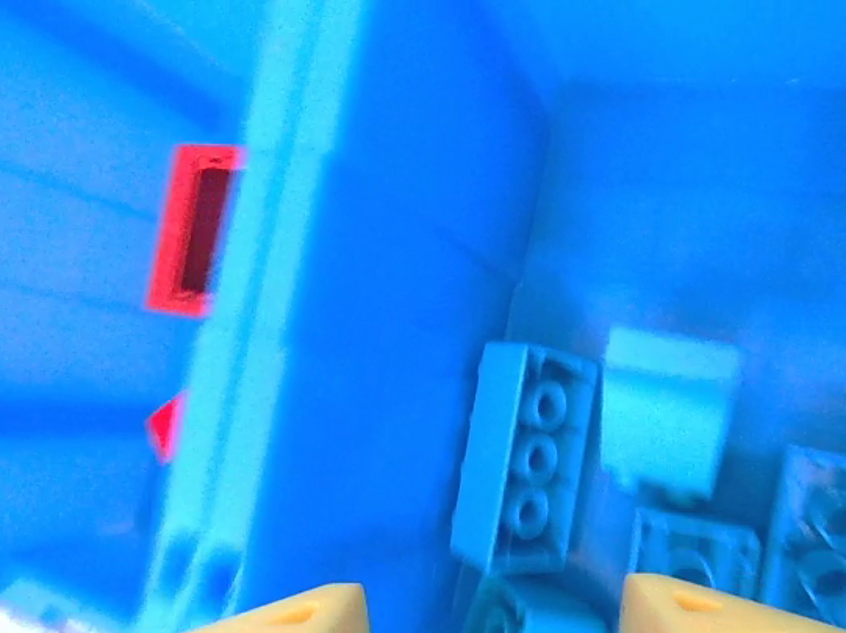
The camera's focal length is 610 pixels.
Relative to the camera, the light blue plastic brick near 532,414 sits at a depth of 0.178 meters.
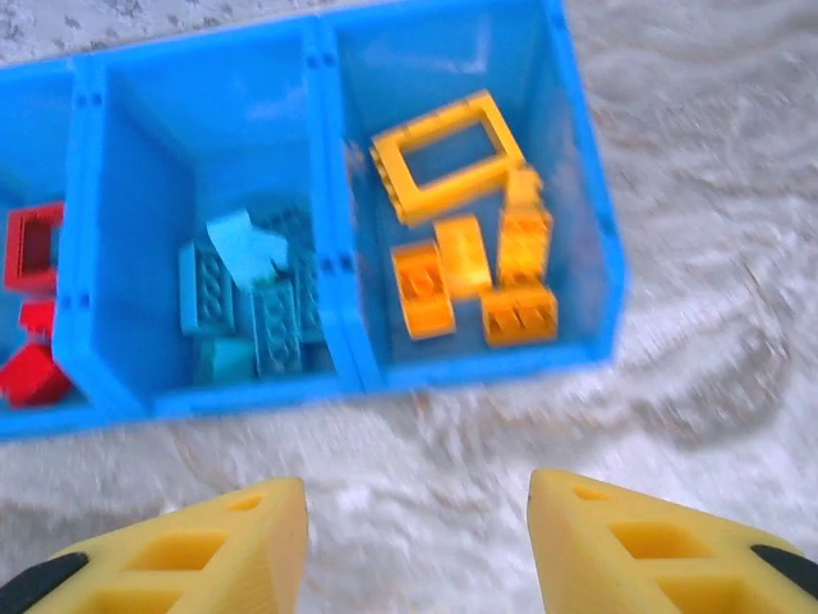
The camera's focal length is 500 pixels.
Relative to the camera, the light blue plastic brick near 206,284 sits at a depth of 0.371 meters.
